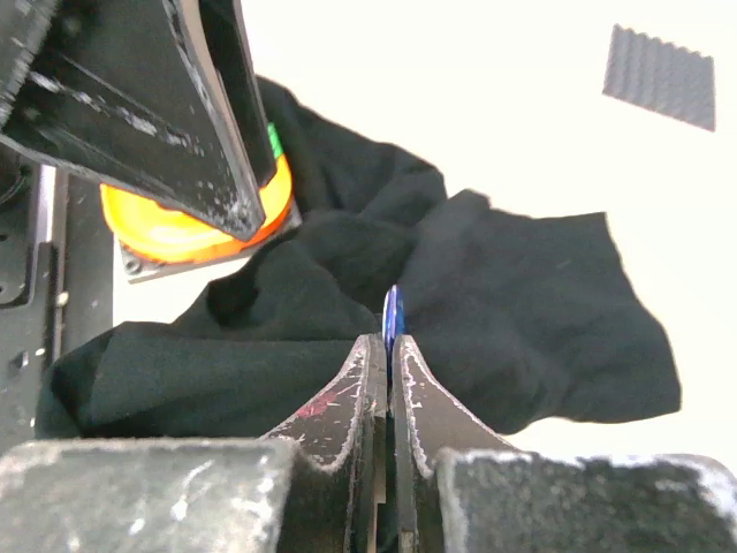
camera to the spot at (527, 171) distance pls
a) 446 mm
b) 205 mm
a
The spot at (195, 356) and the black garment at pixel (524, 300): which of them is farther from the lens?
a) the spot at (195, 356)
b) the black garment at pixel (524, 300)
b
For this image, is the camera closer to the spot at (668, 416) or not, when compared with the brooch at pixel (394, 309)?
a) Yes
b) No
b
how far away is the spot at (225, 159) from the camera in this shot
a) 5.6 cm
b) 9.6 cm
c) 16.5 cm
c
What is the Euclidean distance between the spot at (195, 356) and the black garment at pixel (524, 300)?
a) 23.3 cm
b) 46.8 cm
a
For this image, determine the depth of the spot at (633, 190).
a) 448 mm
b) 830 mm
a
